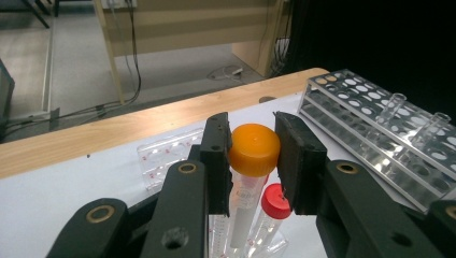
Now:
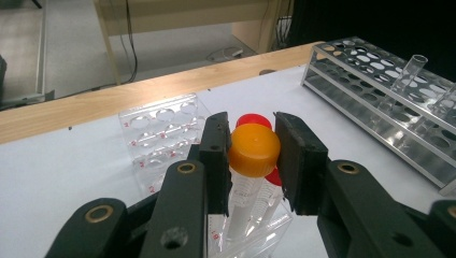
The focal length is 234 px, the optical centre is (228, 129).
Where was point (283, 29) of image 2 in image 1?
[281, 49]
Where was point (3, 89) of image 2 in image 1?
[10, 107]
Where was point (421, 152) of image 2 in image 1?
[405, 178]
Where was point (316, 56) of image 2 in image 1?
[310, 87]
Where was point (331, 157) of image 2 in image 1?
hidden
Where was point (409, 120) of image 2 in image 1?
[393, 149]
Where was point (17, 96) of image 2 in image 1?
[24, 113]
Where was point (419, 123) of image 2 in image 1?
[403, 152]
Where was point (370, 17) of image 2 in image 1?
[363, 41]
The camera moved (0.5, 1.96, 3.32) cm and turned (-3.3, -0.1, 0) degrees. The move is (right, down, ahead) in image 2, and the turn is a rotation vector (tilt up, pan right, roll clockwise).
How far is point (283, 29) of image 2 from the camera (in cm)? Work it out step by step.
Same point in image 1: (281, 49)
Lens distortion: small
With the camera's turn undone = (281, 49) rotated by (3.3, 0.1, 0) degrees = (283, 34)
Disparity in y = 34 - 29 = 5 px, too small to triangulate
Estimated depth ~ 173.6 cm
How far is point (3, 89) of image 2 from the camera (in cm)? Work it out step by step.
Same point in image 1: (10, 107)
Lens distortion: small
With the camera's turn undone = (10, 107) rotated by (3.3, 0.1, 0) degrees = (9, 93)
Disparity in x = 9 - 3 = 6 px, too small to triangulate
Estimated depth ~ 141.2 cm
